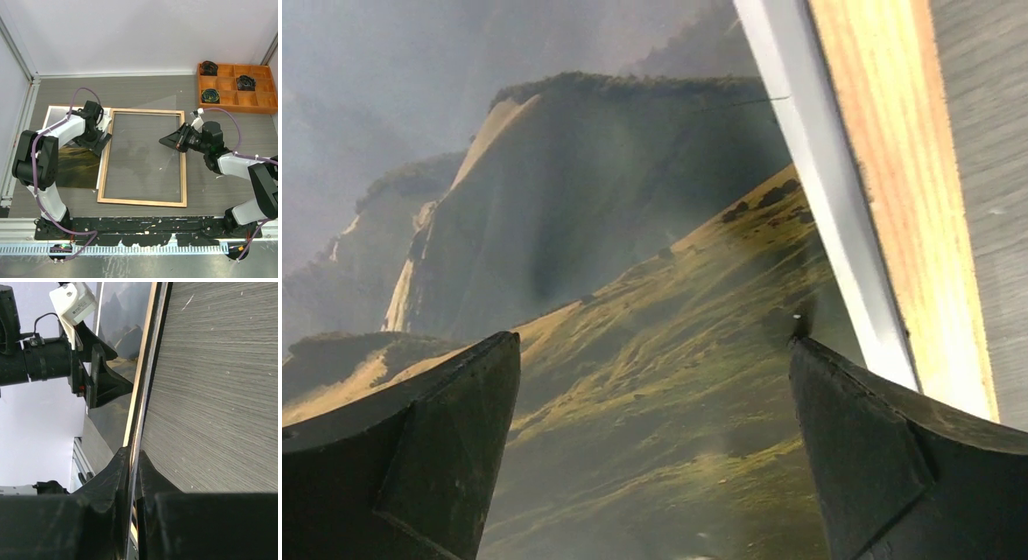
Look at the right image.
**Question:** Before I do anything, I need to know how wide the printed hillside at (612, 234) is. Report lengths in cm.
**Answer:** Maybe 5.7 cm.

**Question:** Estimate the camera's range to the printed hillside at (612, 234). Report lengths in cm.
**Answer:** I'd estimate 13.7 cm.

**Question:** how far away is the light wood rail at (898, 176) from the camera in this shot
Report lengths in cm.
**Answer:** Close to 9.9 cm.

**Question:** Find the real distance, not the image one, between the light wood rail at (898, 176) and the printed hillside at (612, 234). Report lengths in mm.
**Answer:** They're about 71 mm apart.

